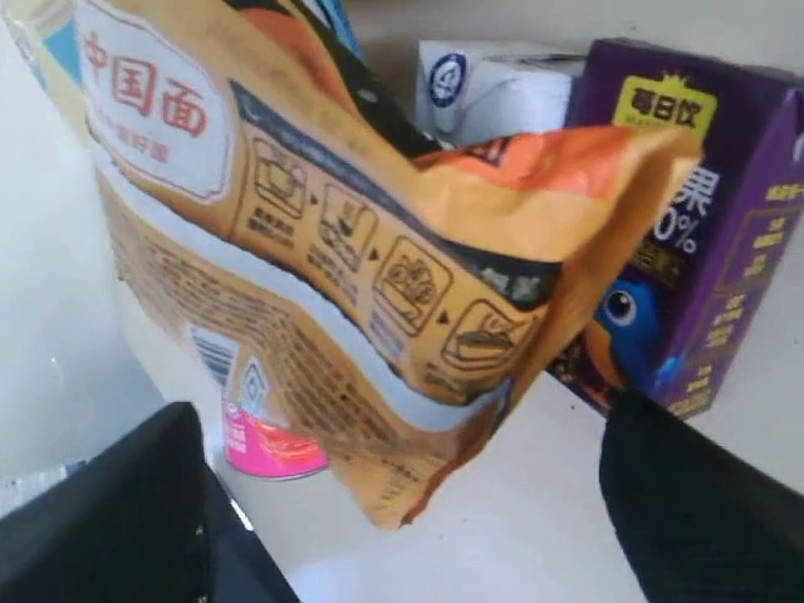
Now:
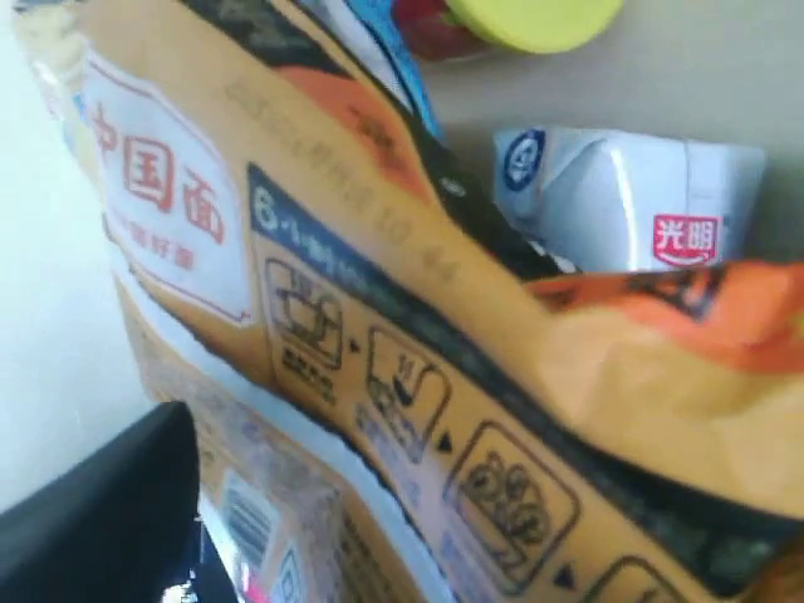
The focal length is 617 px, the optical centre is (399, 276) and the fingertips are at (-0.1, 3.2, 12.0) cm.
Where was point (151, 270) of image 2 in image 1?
[131, 162]
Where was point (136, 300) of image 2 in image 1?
[116, 188]
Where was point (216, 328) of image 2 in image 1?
[187, 204]
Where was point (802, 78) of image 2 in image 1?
out of view
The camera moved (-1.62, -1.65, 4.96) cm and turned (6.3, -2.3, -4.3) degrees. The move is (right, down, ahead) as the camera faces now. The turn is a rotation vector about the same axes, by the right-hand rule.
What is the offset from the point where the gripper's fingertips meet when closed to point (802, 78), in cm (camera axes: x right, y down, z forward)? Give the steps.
Same point in image 1: out of view, so can't triangulate
Depth by eye ≈ 13.1 cm
Right of the camera ≈ 8.4 cm
Down from the camera ≈ -4.1 cm
Offset = (right, down, depth) - fingertips = (8.4, -4.1, 13.1) - (-0.1, 3.2, 12.0) = (8.5, -7.3, 1.1) cm
Would the fingertips close on that exact spot? no
